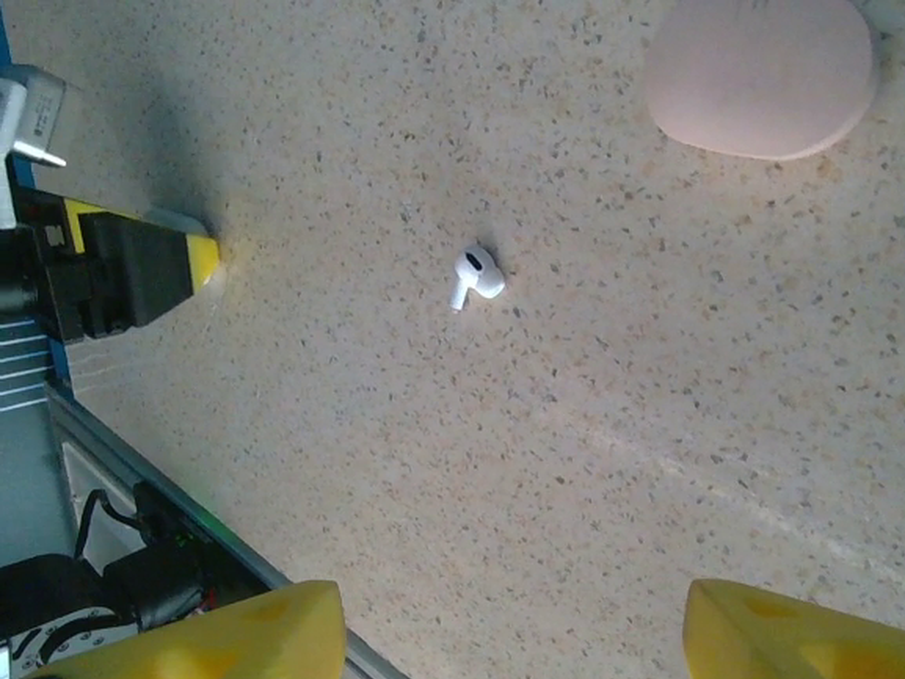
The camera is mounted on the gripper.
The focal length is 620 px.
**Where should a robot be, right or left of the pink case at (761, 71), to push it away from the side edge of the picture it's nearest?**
right

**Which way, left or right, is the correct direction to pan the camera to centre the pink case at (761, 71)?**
right

